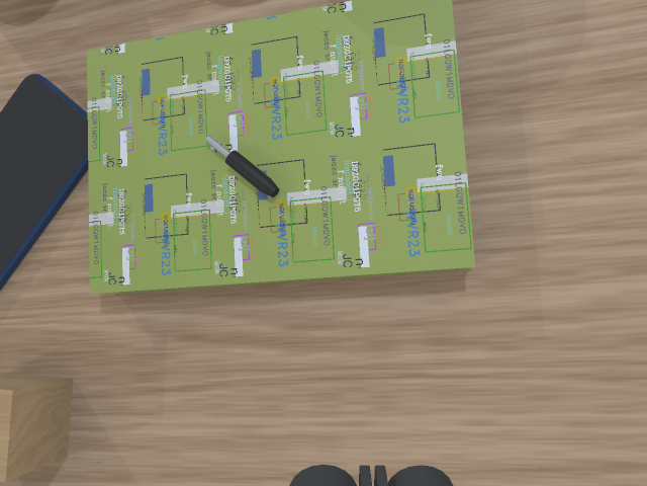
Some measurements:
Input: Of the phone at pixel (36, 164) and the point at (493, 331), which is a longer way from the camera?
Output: The phone at pixel (36, 164), by depth.
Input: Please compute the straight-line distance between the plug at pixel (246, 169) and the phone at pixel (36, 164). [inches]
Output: About 6.0 inches, straight-line.
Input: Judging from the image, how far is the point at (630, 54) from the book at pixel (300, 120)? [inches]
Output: It's about 6.6 inches.
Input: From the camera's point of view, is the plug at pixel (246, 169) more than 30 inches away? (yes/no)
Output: No.
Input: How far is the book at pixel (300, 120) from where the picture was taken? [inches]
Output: Its depth is about 11.4 inches.
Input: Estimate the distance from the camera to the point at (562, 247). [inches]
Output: About 10.8 inches.
